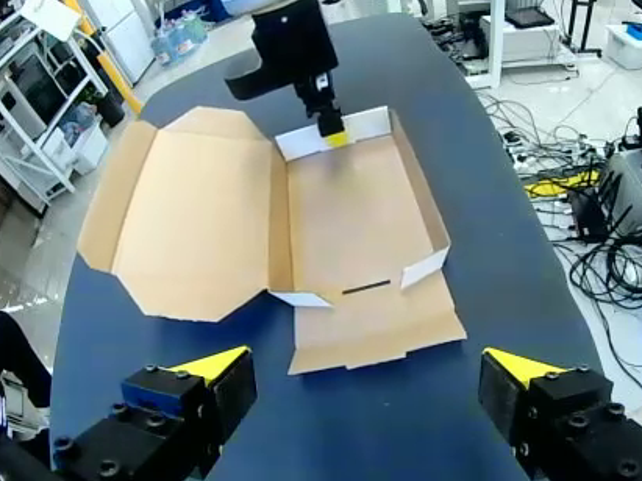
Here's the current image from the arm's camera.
How much greater is the camera distance to the spot at pixel (559, 141) than to the spot at pixel (350, 103)? Use a full sentence. Taking the spot at pixel (350, 103) as the reference, the spot at pixel (559, 141) is farther away by 0.72 meters.
Relative to the camera, is the spot at pixel (636, 347) farther off than the spot at pixel (339, 102)? Answer yes or no. yes
Let me know whether the spot at pixel (431, 472) is farther from the camera than 0.4 meters. Answer yes or no. no
Answer this for the image: the spot at pixel (627, 314) closer to the camera than the spot at pixel (508, 363)? Answer yes or no. no
distance the spot at pixel (431, 472) and the spot at pixel (350, 103)
Use a full sentence. Measured in 3D, the distance from the spot at pixel (431, 472) to the spot at pixel (350, 103) is 0.44 meters.
